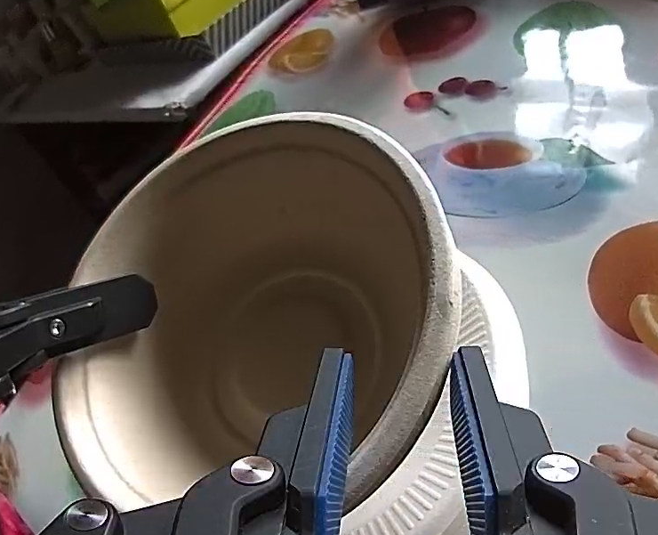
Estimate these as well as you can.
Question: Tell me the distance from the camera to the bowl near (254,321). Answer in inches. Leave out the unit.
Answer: 7.7

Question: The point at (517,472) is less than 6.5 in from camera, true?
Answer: Yes.

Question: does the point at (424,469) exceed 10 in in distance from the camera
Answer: No.

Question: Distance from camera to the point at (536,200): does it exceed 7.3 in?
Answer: Yes.

